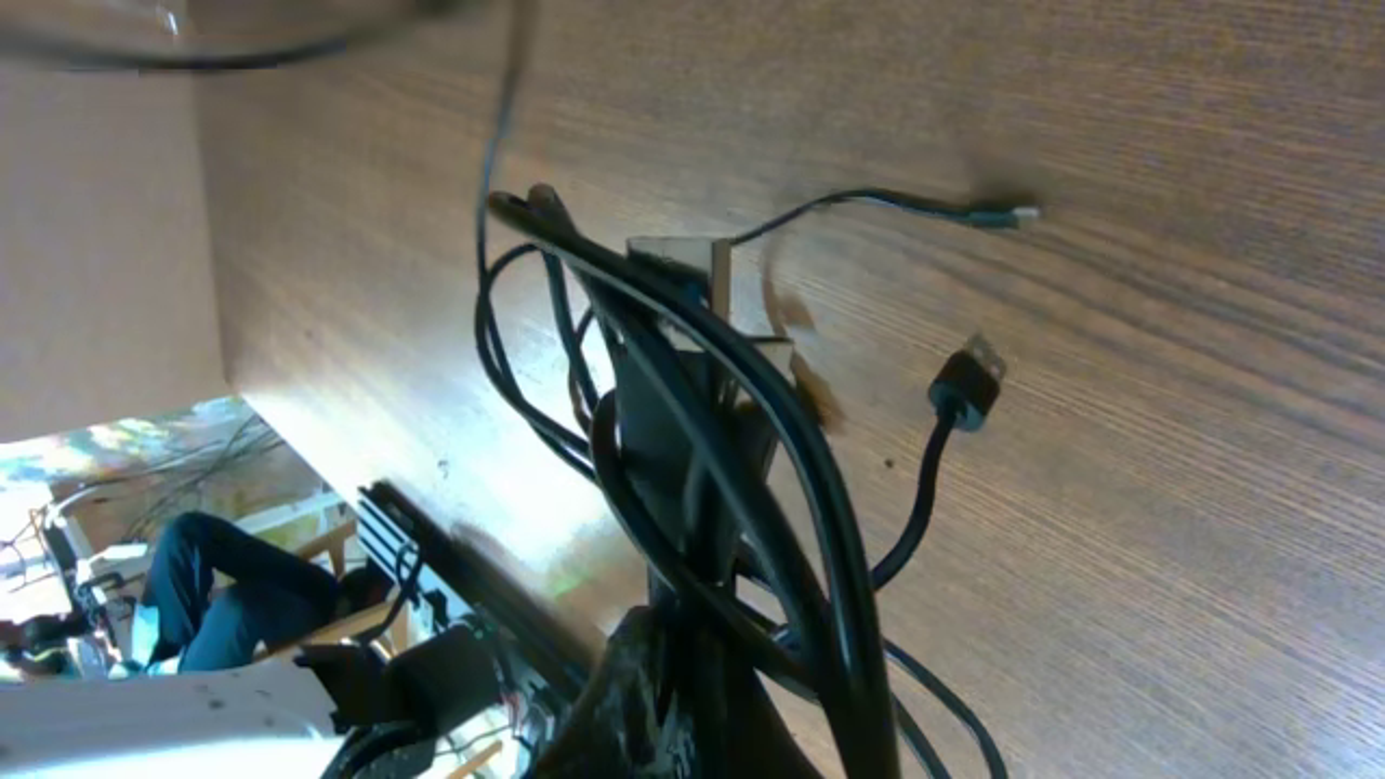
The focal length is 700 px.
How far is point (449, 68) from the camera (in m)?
0.427
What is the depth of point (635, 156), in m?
0.349
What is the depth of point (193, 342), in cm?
77.6
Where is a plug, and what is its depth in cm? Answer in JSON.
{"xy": [964, 390], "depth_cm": 26.6}
